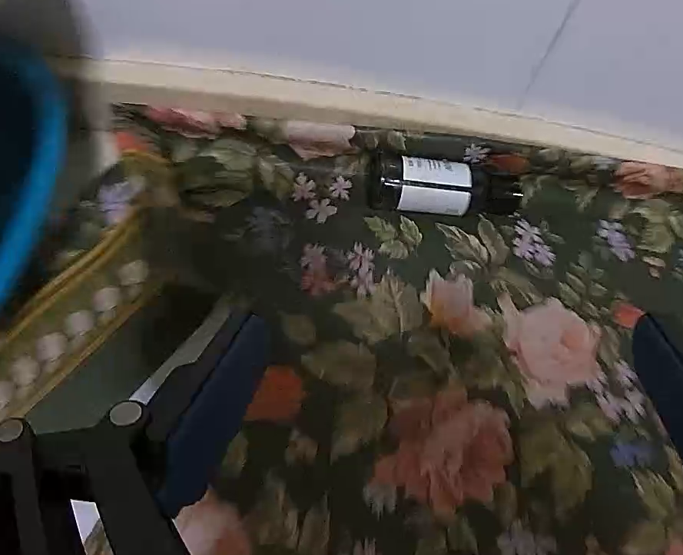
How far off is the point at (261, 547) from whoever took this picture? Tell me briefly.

It's 16.6 cm away.

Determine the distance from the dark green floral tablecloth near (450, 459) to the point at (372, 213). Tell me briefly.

~12.6 cm

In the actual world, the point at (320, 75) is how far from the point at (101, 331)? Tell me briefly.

Best guess: 15.0 cm.

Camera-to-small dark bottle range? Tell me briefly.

I'd estimate 22.2 cm.

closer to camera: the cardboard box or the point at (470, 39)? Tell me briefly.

The camera can't see the cardboard box from here.

